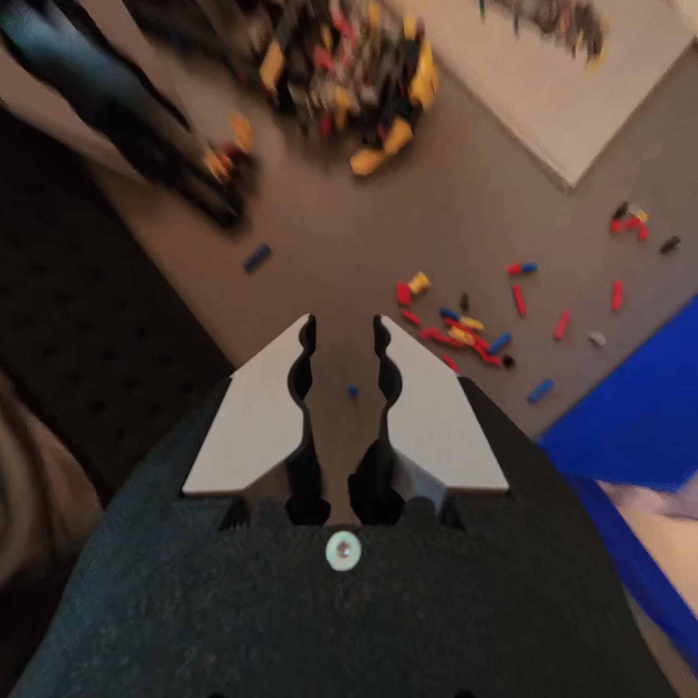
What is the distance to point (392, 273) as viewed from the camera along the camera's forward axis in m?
0.226

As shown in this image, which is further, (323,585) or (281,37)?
(281,37)

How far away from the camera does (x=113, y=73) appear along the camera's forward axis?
203 mm

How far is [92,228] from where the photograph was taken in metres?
0.184

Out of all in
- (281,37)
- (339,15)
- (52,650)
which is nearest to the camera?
(52,650)

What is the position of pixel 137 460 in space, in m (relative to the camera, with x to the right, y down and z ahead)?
(-0.131, 0.069, 0.182)

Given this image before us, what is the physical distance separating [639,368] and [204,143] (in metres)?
0.365

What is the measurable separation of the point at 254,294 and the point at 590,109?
0.318 metres

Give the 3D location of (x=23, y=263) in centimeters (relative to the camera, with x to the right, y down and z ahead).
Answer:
(-19.6, -5.2, 17.6)

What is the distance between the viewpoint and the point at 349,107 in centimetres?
19.8

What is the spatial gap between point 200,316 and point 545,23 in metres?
0.364

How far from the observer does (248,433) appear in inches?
2.95

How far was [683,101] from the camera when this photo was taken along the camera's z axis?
259 mm

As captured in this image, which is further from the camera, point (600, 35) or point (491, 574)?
point (600, 35)

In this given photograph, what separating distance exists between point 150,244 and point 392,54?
0.211m

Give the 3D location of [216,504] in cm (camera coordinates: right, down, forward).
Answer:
(-2.7, 3.2, 6.0)

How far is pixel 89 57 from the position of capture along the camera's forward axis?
0.201m

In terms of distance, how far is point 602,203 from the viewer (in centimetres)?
24.8

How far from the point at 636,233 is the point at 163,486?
36.5cm

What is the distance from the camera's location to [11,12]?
191 millimetres

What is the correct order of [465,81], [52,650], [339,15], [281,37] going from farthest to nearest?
[465,81] → [339,15] → [281,37] → [52,650]

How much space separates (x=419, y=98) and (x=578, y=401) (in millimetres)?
259

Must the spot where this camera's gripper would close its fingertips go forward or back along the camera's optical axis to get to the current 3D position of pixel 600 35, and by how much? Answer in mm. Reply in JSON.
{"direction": "forward", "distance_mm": 95}

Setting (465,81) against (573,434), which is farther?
(465,81)

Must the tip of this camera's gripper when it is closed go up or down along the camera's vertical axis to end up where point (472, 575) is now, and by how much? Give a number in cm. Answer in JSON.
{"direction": "down", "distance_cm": 5.1}

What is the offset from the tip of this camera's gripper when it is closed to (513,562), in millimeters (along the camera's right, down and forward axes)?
(28, 50, -104)

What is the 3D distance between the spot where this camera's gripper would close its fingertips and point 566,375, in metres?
0.203
